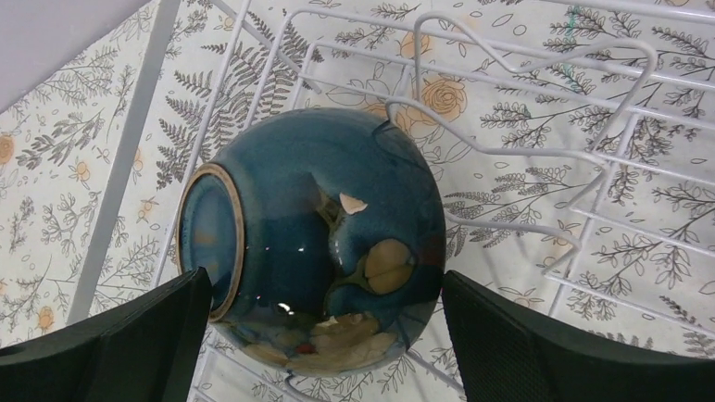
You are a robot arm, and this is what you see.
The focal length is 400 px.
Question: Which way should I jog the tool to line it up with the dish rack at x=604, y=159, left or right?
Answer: Right.

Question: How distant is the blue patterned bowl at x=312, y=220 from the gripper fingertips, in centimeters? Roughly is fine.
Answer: 3 cm.

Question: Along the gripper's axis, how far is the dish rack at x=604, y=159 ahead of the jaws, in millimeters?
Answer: 74 mm.

